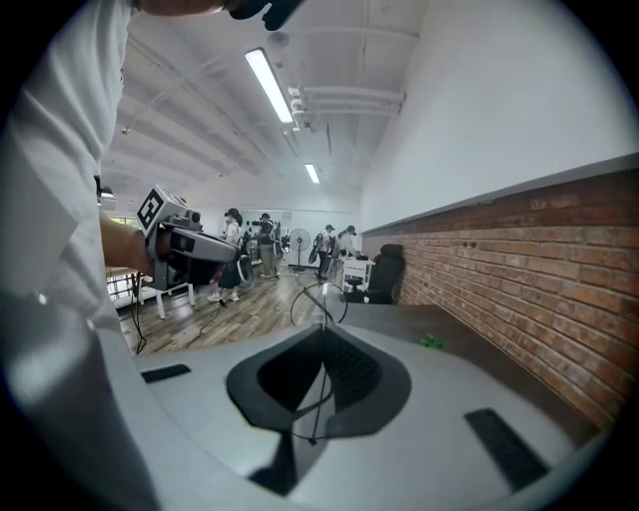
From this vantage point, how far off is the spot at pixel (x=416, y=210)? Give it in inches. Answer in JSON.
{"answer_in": 44.9}
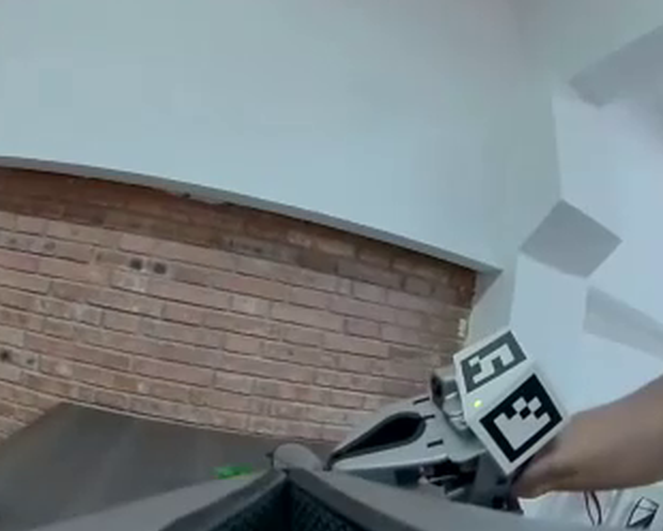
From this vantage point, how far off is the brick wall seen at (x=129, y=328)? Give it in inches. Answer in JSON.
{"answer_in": 31.7}
